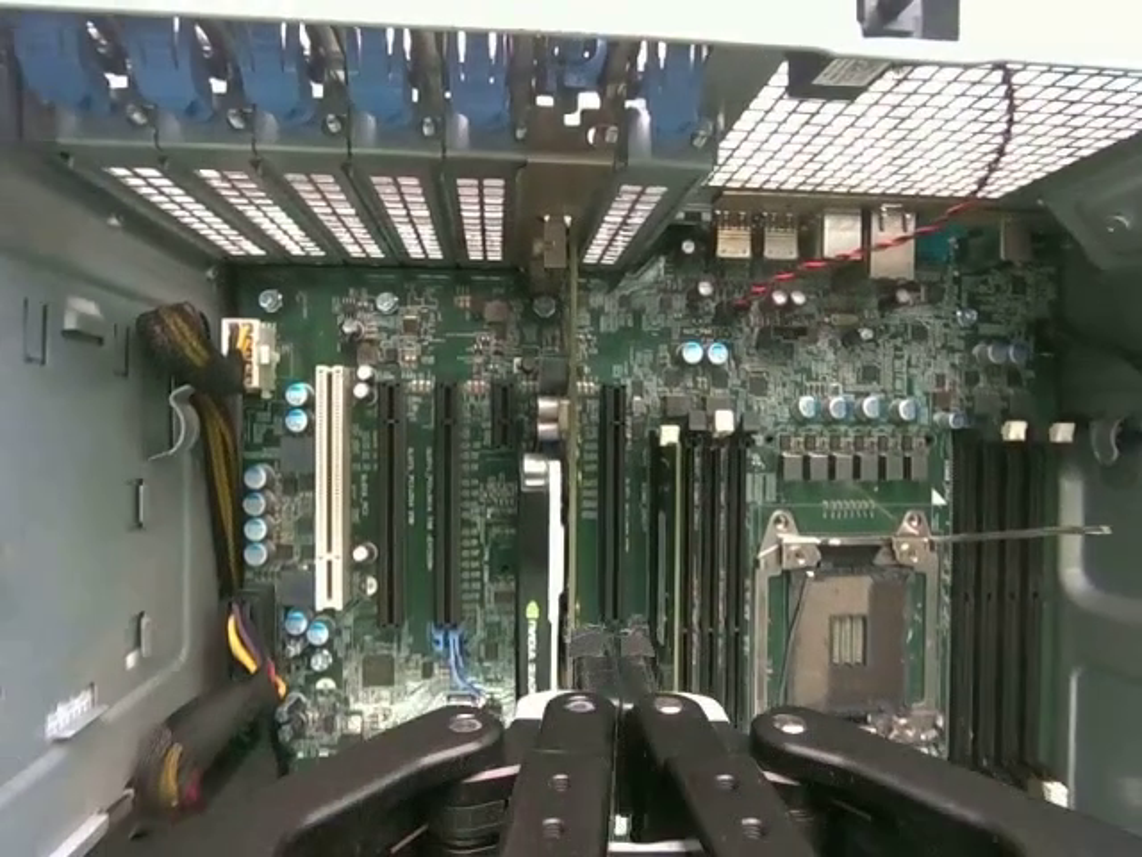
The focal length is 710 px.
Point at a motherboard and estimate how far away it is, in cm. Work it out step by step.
Pixel: (746, 432)
Edges: (246, 495), (953, 489)
Apparent span = sqrt((953 - 246)**2 + (495 - 489)**2) = 707 px
Real span ~ 27.1 cm
Distance = focal length * real span / apparent span = 710 * 27.1 / 707 = 27.2 cm
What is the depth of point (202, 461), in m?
0.236
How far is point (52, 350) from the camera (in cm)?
15.9
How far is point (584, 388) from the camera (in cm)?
26.6
